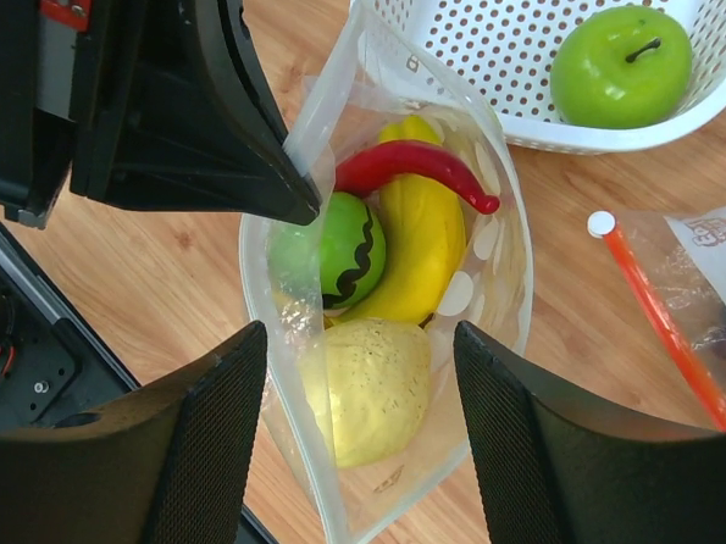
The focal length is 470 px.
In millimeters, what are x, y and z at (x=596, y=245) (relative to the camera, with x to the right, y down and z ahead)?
(169, -19, 340)

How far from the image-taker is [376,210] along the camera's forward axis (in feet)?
1.02

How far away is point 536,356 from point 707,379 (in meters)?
0.10

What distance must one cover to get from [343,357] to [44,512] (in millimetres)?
183

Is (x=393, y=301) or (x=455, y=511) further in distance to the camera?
(x=455, y=511)

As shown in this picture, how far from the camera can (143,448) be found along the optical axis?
0.07m

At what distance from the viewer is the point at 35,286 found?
0.44 meters

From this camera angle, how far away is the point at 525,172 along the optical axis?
35.6cm

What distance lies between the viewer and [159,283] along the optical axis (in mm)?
410

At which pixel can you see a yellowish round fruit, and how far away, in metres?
(365,387), 0.226 metres

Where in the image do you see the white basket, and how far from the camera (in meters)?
[530, 136], 0.272 meters

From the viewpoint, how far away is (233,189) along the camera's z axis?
170mm

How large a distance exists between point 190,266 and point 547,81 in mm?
325

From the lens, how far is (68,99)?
104 millimetres

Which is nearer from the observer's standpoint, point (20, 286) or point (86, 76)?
point (86, 76)

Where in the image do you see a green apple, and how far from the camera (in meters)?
(614, 76), 0.282 meters

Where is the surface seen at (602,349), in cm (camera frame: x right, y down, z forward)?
(16.9, 5.5, 33.1)

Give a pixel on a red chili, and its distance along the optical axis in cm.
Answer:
[419, 167], 25.2 cm

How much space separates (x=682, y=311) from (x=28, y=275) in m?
0.53

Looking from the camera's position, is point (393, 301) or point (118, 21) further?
point (393, 301)

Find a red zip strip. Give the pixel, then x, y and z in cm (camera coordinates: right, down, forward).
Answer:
(655,314), at (17.3, 2.5, 27.6)

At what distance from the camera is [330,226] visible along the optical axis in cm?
27.7
